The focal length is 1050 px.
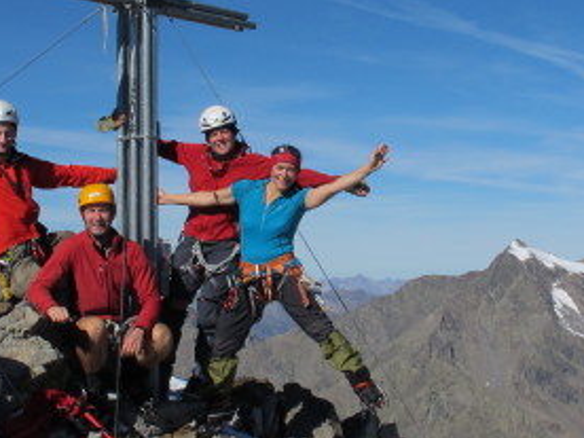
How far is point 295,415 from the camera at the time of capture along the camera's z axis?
18.7m

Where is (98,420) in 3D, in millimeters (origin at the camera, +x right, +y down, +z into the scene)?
(-2710, 2821, 14939)

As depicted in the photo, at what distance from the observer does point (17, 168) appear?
16077 mm

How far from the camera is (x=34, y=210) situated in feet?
53.9

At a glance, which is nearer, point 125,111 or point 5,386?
point 5,386

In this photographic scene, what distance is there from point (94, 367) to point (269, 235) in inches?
125

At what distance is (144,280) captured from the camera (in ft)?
49.7

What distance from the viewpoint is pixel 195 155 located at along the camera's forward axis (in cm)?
1738

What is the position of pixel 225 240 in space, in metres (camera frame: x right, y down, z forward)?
(-1.06, 0.34, 16.89)

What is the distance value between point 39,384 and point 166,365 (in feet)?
9.13

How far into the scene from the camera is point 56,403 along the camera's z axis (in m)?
14.3

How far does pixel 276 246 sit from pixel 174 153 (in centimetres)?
316

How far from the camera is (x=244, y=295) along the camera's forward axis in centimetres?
1560

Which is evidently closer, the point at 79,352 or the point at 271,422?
the point at 79,352

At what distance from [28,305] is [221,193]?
11.3 ft

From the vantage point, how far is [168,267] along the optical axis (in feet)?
56.7

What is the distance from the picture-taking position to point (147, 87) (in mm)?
17300

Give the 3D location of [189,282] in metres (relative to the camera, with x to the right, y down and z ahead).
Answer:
(-1.63, 1.01, 16.89)

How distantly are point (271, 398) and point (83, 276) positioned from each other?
5066 millimetres

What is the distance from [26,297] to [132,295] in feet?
5.16
